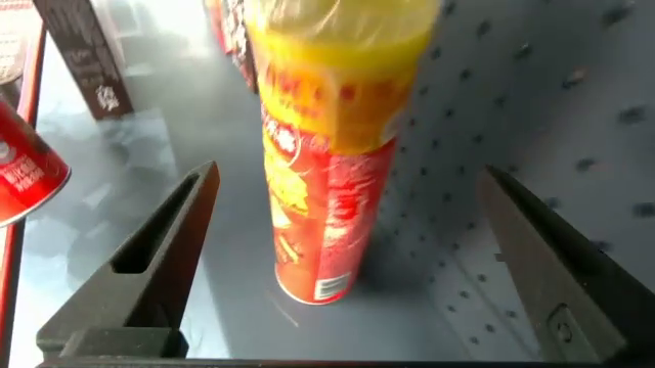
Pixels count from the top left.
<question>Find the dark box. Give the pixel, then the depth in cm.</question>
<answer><88, 51>, 32.4 centimetres</answer>
